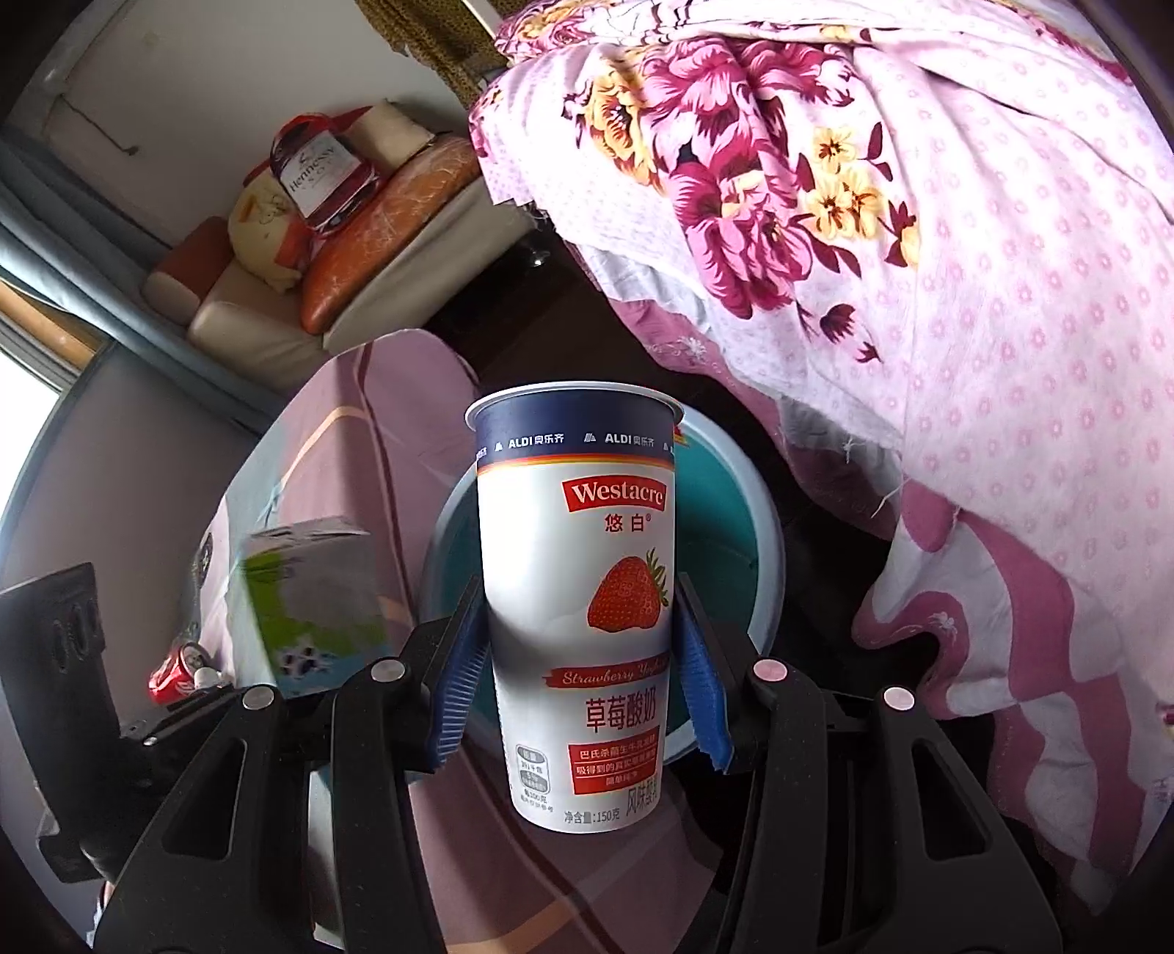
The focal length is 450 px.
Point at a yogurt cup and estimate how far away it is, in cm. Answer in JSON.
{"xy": [580, 610], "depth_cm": 9.3}
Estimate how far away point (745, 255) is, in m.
0.209
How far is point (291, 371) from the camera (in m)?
1.012
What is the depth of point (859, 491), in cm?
33.4
